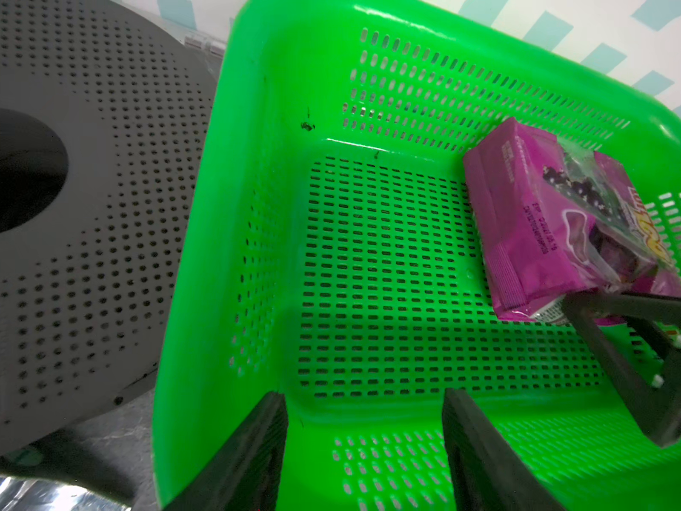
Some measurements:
the pack axial distance ahead of gripper: 4.7 inches
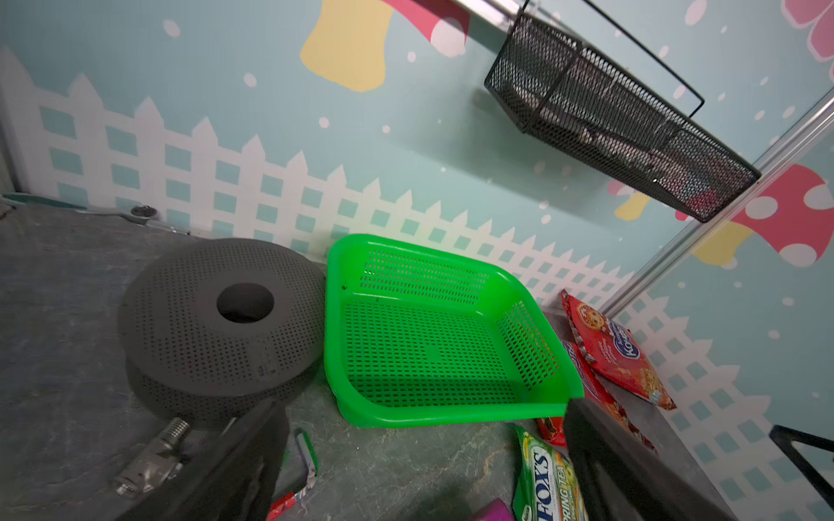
the grey perforated disc at (189, 333) axial distance ahead of gripper: 6.1 inches
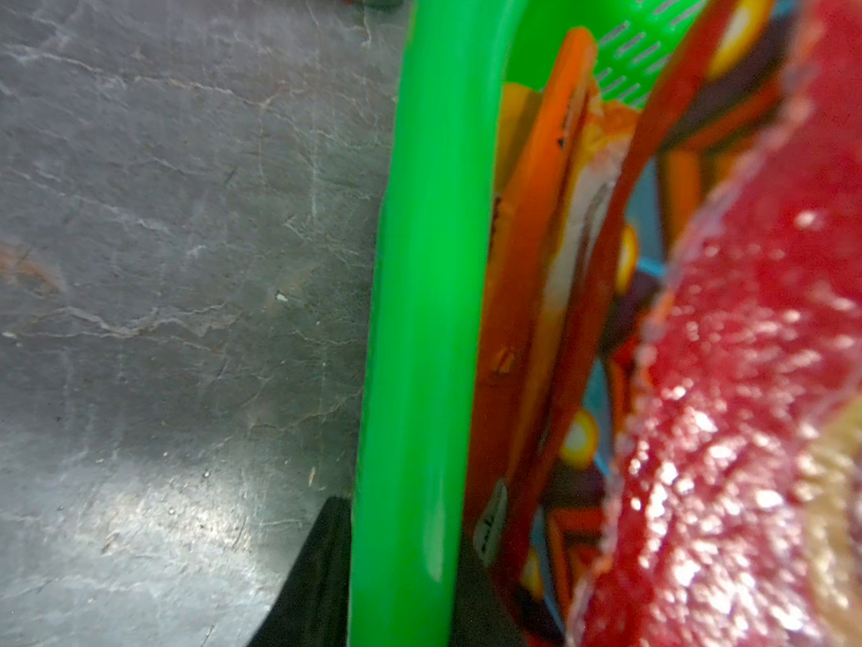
the orange candy pack at (541, 217) axial distance ahead of gripper: 1.7 inches
